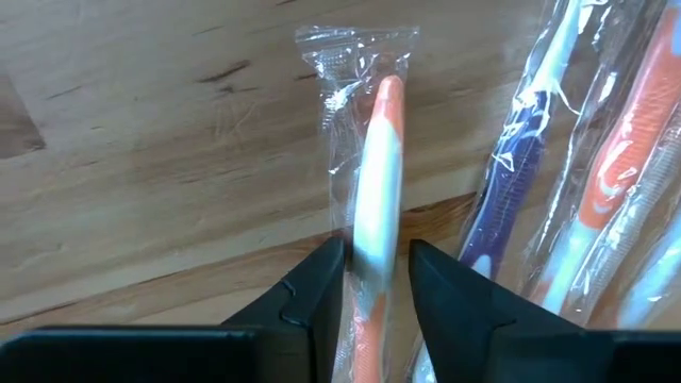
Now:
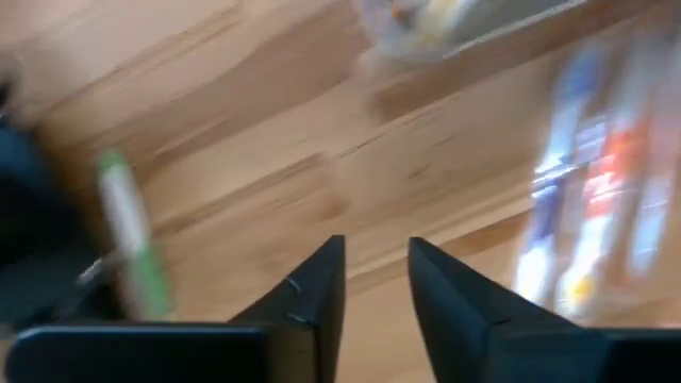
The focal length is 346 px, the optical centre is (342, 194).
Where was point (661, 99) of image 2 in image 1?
out of view
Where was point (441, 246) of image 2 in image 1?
[278, 255]
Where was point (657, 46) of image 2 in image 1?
out of view
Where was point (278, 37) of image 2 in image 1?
out of view
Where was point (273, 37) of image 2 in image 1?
out of view
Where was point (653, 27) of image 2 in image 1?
out of view
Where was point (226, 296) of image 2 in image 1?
out of view
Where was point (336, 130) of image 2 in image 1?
out of view
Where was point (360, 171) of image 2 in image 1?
[63, 38]
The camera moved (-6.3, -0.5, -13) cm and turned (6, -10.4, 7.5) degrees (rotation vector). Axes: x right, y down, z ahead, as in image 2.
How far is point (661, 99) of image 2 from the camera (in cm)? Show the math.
Match in image 1: out of view, so can't triangulate
Depth ≈ 20.2 cm
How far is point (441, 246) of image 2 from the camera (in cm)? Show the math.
Match in image 1: (278, 255)
Lens distortion: small
With the camera's turn undone = (278, 255) rotated by (-6, 10.4, -7.5) degrees = (352, 296)
Disparity in x = 352 - 441 = -89 px
Pixels from centre = 352 - 342 = 10 px
Depth = (focal length × move right - pixels from centre × move ahead) / disparity = (346 × (-6.3) - 10 × (-13)) / (-89) = (-2179.8 - (-130)) / (-89) = -2049.8 / (-89) = 23.0 cm
